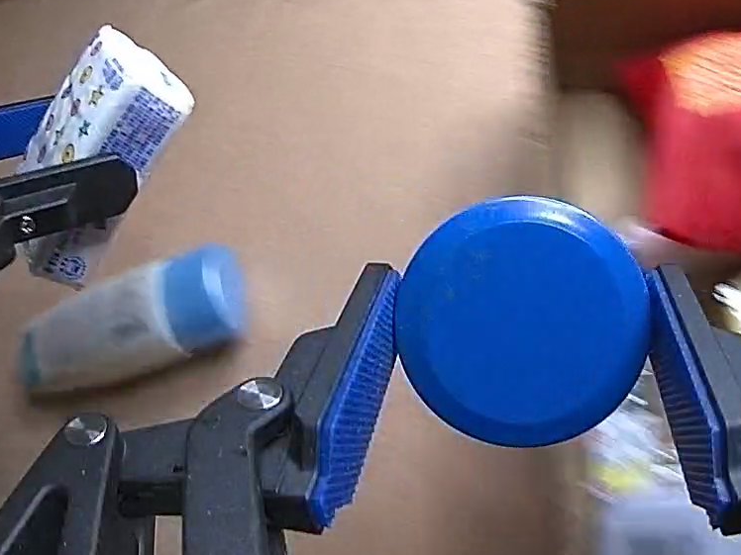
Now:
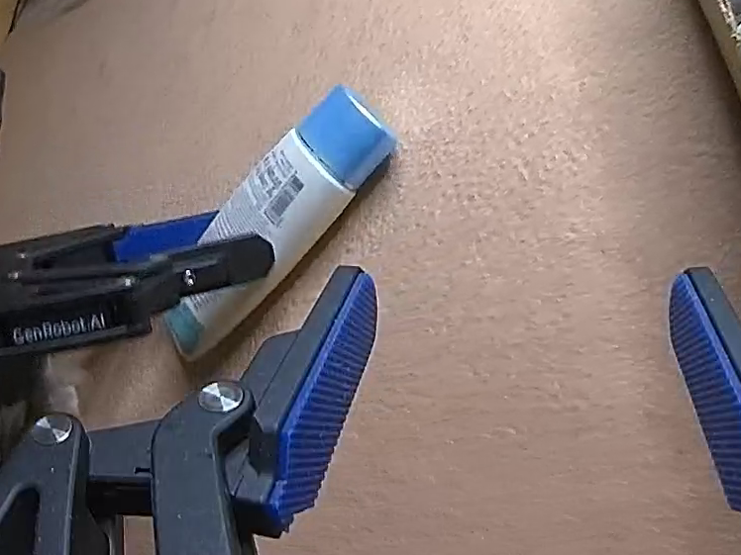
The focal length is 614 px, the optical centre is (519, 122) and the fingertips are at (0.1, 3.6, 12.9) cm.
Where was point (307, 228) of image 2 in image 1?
[147, 355]
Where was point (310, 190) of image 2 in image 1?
[152, 337]
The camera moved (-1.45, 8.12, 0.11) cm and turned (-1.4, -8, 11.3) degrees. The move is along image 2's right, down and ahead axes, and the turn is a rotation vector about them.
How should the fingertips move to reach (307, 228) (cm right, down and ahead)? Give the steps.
In image 1: (147, 355)
Lens distortion: too large to triangulate
Estimated depth: about 23.8 cm
Right of the camera: about -8.7 cm
Down from the camera: about 4.3 cm
Offset = (right, down, depth) - fingertips = (-8.7, 4.3, 23.8) - (0.1, 3.6, 12.9) = (-8.8, 0.7, 10.9) cm
Between the fingers? no
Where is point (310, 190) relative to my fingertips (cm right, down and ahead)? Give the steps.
In image 1: (152, 337)
Lens distortion: too large to triangulate
Estimated depth: about 23.6 cm
Right of the camera: about -8.4 cm
Down from the camera: about 2.7 cm
Offset = (right, down, depth) - fingertips = (-8.4, 2.7, 23.6) - (0.1, 3.6, 12.9) = (-8.5, -0.9, 10.7) cm
Between the fingers? no
